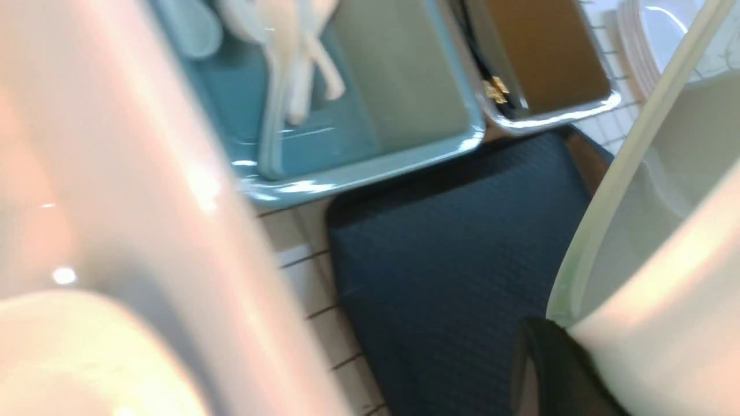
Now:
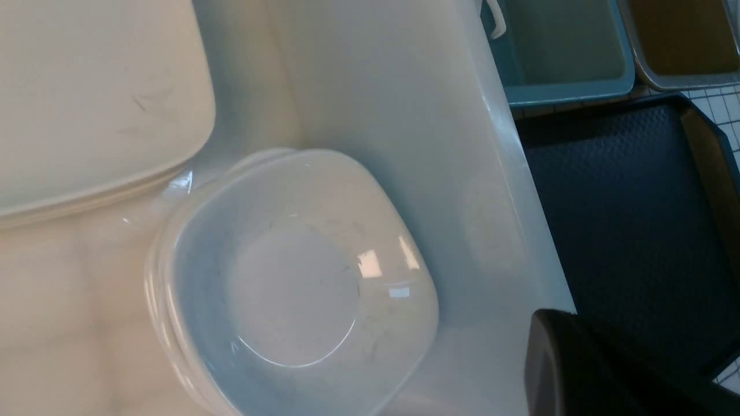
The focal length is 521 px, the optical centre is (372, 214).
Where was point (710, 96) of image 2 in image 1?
[599, 114]
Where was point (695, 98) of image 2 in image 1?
[581, 120]
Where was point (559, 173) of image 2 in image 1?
[428, 230]
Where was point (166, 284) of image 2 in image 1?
out of view
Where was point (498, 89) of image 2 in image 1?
[239, 218]
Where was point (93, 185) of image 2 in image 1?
out of view
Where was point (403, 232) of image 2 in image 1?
[166, 389]
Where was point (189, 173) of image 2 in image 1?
out of view
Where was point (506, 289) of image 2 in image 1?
out of view
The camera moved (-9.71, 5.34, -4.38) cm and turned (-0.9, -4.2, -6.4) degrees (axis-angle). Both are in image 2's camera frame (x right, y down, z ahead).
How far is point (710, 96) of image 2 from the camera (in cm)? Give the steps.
Match in image 1: (599, 114)
Lens distortion: small
Without the rotation = (599, 114) rotated by (0.9, 4.2, 6.4) degrees = (657, 131)
Parallax in x = 657 - 710 = -53 px
Pixels from centre = 657 - 372 = 285 px
Depth = (focal length × move right - pixels from centre × move ahead) / parallax = (521 × (-9.71) - 285 × (-4.38)) / (-53) = (-5058.91 - (-1248.3)) / (-53) = -3810.61 / (-53) = 71.9 cm
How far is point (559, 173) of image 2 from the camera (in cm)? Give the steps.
Match in image 1: (428, 230)
Lens distortion: small
Without the rotation = (428, 230) rotated by (0.9, 4.2, 6.4) degrees = (465, 230)
Parallax in x = 465 - 559 = -94 px
Pixels from centre = 465 - 372 = 93 px
Depth = (focal length × move right - pixels from centre × move ahead) / parallax = (521 × (-9.71) - 93 × (-4.38)) / (-94) = (-5058.91 - (-407.34)) / (-94) = -4651.57 / (-94) = 49.5 cm
